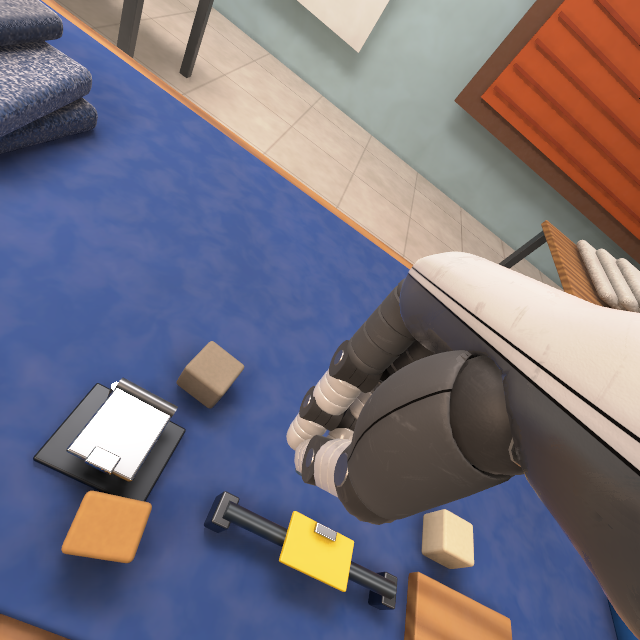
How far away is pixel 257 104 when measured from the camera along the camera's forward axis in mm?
2854

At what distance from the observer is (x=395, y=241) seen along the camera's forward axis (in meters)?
2.84

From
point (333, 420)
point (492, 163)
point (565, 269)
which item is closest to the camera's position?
point (333, 420)

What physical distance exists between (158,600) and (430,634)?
0.34 metres

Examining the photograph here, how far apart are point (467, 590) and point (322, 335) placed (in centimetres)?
45.9

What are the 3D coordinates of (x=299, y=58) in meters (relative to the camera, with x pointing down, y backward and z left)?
(-2.415, -3.508, 0.189)

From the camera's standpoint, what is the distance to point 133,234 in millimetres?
604

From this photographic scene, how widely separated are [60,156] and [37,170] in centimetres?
5.3

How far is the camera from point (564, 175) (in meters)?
3.46

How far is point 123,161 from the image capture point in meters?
0.68

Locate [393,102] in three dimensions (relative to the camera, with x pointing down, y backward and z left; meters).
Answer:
(-2.036, -3.556, -0.688)

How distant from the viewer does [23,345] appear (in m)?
0.44

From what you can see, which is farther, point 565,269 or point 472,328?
point 565,269

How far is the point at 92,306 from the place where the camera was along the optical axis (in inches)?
19.93

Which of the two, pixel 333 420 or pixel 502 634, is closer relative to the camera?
pixel 333 420

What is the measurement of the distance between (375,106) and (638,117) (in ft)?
7.03

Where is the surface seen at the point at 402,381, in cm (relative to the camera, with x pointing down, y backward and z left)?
(1.8, -11.3, -2.4)

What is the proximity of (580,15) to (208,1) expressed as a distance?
8.550 ft

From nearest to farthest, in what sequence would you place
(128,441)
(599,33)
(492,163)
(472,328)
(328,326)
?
(472,328) < (128,441) < (328,326) < (599,33) < (492,163)

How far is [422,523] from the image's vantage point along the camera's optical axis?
59.8 centimetres

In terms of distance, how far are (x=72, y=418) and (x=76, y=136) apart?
0.51m

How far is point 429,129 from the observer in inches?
142.96

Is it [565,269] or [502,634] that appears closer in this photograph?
[502,634]
